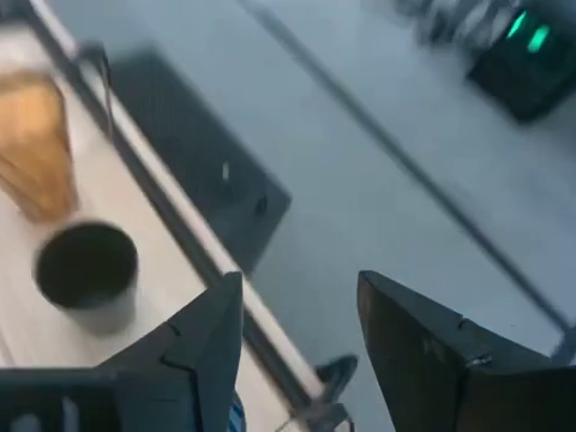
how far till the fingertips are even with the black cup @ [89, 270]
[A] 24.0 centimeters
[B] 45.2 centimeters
A
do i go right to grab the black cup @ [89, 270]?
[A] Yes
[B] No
B
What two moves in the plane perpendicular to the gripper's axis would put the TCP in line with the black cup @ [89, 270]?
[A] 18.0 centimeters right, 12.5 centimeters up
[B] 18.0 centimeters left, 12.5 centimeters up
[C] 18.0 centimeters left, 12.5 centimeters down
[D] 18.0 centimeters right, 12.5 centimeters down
C
